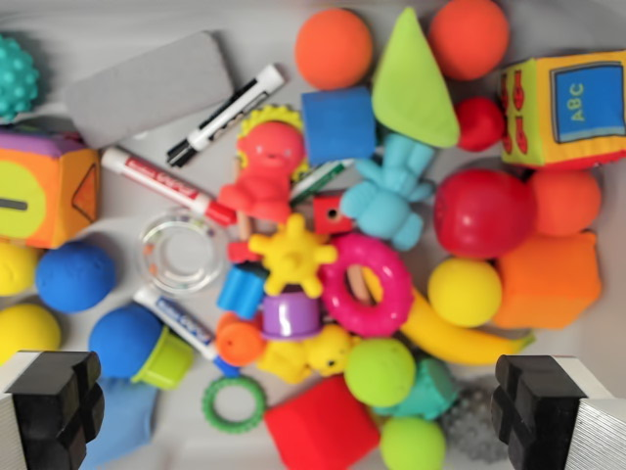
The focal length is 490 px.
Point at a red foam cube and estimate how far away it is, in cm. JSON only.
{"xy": [329, 219], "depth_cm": 42.2}
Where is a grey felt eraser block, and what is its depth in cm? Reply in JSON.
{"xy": [179, 78], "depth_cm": 39.0}
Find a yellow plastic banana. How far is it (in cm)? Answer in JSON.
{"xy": [464, 347], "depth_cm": 45.1}
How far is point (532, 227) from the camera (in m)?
0.406
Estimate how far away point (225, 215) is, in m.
0.434
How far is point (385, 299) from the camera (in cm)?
41.3
